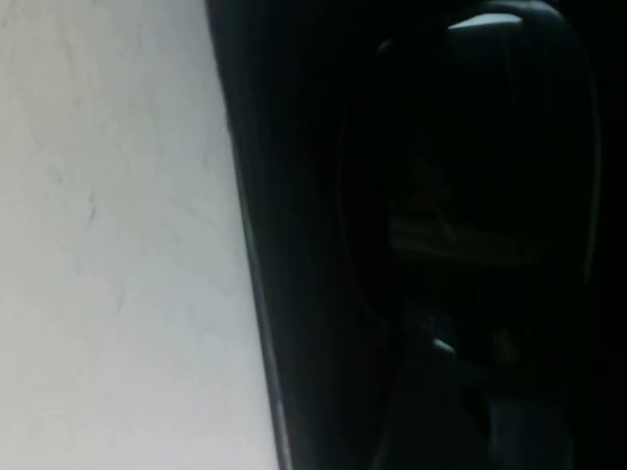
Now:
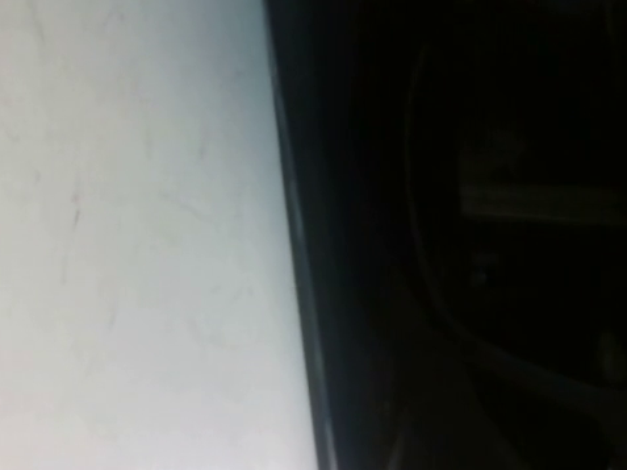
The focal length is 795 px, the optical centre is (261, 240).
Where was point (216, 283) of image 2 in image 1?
[213, 282]
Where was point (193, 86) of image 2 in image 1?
[201, 107]
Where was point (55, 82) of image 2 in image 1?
[79, 98]
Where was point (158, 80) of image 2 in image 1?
[170, 101]
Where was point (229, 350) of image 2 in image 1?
[221, 343]
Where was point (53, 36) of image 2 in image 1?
[79, 58]
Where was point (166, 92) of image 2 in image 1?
[177, 112]
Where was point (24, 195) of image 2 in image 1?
[45, 197]
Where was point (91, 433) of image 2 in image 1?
[93, 415]
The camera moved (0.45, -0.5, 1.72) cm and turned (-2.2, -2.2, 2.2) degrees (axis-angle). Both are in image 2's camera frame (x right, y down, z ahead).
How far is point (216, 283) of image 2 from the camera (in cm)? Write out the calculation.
Same point in image 1: (213, 282)
Lens distortion: small
Without the rotation = (213, 282) rotated by (2.2, 2.2, -2.2) degrees = (245, 253)
Parallax in y = 253 - 283 = -30 px
Pixels from centre = 253 - 240 = 13 px
Depth = (focal length · move down - pixels from centre · move ahead) / parallax = (795 · (-0.5) - 13 · 1.72) / (-30) = (-397.5 - 22.36) / (-30) = -419.86 / (-30) = 14.0 cm
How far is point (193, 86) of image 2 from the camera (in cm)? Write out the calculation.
Same point in image 1: (201, 107)
Lens distortion: small
Without the rotation = (201, 107) rotated by (2.2, 2.2, -2.2) degrees = (226, 78)
Parallax in x = 226 - 193 = 33 px
Pixels from centre = 226 - 261 = -35 px
Depth = (focal length · move right - pixels from centre · move ahead) / parallax = (795 · 0.45 - (-35) · 1.72) / 33 = (357.75 - (-60.2)) / 33 = 417.95 / 33 = 12.7 cm
